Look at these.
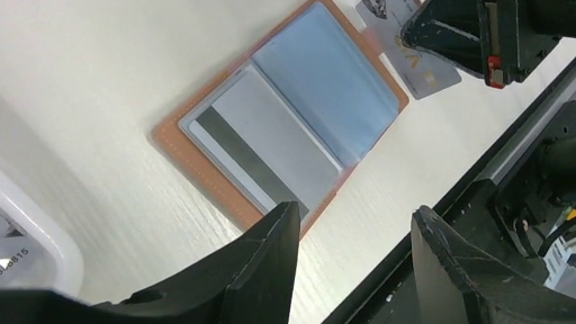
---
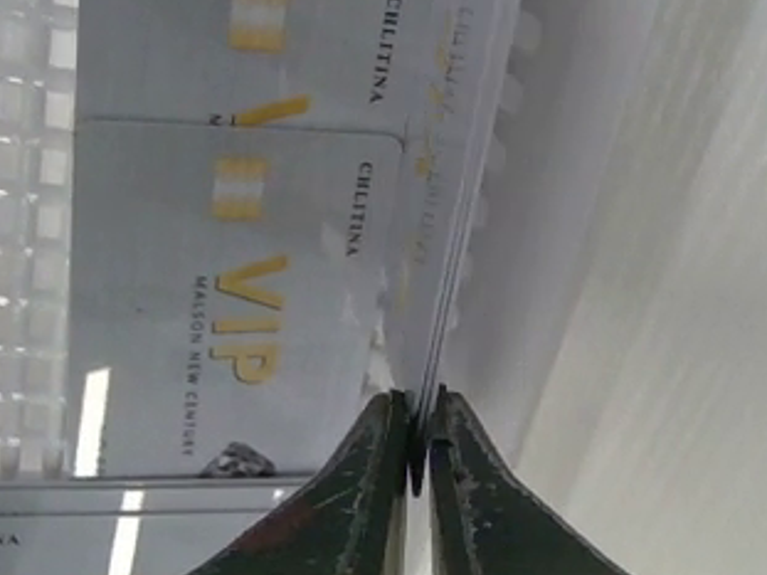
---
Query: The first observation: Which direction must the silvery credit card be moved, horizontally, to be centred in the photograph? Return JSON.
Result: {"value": "left"}
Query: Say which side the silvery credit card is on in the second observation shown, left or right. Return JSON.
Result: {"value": "left"}
